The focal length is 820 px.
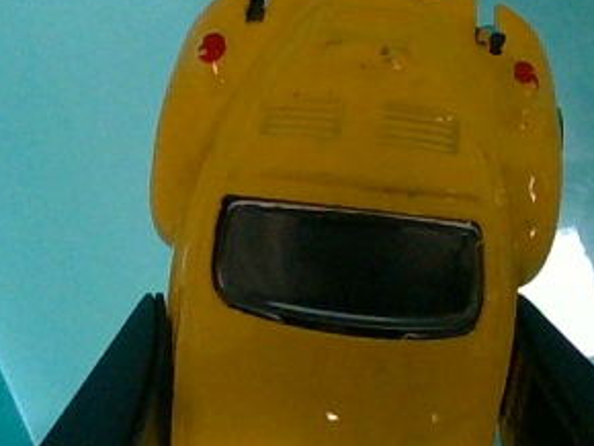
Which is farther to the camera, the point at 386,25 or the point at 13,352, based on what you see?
the point at 13,352

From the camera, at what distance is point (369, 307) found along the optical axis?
0.261ft

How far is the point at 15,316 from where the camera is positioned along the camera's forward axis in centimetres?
21.3

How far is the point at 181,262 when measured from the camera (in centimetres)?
8.1

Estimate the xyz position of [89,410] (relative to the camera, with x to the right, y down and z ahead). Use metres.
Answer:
(-0.019, 0.017, 0.075)

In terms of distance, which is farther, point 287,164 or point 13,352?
point 13,352

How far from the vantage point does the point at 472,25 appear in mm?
86

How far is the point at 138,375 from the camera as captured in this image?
79 millimetres

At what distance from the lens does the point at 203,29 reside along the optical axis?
88 mm

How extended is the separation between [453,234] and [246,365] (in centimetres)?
2.3

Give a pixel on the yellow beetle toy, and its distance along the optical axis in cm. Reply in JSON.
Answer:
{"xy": [351, 307], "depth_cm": 8.0}

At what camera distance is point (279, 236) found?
0.258ft

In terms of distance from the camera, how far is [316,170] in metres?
0.079

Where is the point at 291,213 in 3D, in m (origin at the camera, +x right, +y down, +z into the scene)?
(-0.001, -0.001, 0.079)

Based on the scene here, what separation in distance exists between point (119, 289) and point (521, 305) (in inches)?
5.24

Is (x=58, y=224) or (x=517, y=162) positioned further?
(x=58, y=224)

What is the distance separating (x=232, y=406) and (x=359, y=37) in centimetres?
3.8
